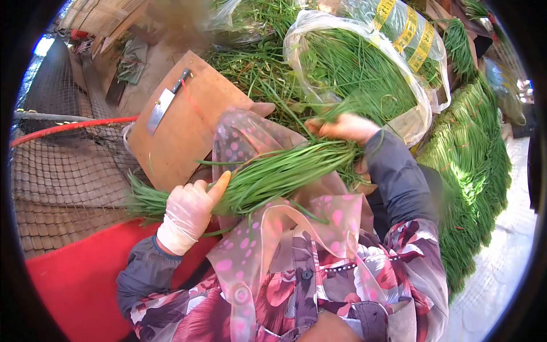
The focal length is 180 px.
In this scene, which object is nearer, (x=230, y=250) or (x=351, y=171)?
(x=230, y=250)

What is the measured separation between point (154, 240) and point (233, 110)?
312 mm

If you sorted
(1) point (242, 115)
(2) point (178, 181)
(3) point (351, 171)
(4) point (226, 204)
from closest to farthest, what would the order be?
(4) point (226, 204)
(1) point (242, 115)
(2) point (178, 181)
(3) point (351, 171)

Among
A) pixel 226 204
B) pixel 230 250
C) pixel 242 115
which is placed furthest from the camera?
pixel 242 115

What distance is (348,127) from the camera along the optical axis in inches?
11.91

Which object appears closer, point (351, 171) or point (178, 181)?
point (178, 181)

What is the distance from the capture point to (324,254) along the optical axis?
197 millimetres

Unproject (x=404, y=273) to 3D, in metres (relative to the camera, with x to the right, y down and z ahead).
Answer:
(0.160, 0.128, 0.144)

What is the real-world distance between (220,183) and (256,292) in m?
0.172

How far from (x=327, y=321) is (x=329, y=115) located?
33.9 centimetres

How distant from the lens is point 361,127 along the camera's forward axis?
0.296 metres

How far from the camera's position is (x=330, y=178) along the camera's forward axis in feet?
1.479

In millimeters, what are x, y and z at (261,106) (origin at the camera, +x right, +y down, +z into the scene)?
(-42, -192, 505)

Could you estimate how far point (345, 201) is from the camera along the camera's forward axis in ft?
0.797

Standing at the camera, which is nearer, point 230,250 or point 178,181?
point 230,250

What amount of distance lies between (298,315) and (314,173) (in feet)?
0.792

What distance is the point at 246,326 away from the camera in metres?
0.118

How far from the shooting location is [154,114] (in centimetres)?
50.4

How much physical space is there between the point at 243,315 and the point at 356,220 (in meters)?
0.185

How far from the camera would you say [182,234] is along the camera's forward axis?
0.227 m

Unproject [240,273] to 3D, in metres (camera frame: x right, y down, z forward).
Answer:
(-0.040, 0.120, 0.175)

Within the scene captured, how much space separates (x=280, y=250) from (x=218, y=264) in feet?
0.281

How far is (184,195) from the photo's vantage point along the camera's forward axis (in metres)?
0.240
